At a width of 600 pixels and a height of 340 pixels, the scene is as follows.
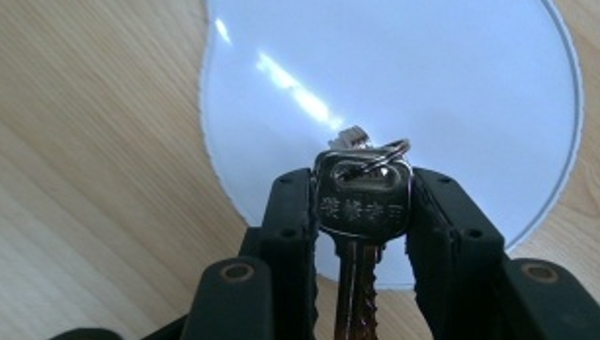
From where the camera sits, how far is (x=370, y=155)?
3.81 inches

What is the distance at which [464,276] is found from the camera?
7.3 cm

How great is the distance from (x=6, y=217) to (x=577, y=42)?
0.28 m

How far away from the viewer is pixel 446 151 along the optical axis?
0.18 meters

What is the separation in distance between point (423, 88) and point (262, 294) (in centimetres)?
14.9

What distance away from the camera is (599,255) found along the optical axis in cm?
18.7

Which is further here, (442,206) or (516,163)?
(516,163)

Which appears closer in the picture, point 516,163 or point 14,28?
point 516,163

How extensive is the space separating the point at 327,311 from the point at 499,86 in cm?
12.8

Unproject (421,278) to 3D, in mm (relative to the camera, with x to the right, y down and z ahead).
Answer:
(26, 23, 89)

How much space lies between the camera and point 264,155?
0.19m

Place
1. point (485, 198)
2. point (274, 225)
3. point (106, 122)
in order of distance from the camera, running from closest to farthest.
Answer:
point (274, 225) < point (485, 198) < point (106, 122)

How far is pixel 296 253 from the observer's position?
7.6cm

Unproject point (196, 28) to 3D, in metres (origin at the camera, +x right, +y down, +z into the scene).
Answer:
(-0.048, -0.067, 0.205)

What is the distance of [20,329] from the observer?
0.20 metres

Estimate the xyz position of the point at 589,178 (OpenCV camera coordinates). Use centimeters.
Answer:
(13.6, 0.4, 19.0)

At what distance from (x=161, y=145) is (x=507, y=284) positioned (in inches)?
6.60

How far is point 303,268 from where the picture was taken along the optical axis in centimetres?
7.6

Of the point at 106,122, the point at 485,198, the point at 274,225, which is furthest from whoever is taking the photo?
the point at 106,122

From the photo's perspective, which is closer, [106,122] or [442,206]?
[442,206]

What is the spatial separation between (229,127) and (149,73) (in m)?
0.05

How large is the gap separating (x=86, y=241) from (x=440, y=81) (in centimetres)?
17.6

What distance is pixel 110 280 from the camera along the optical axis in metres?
0.20
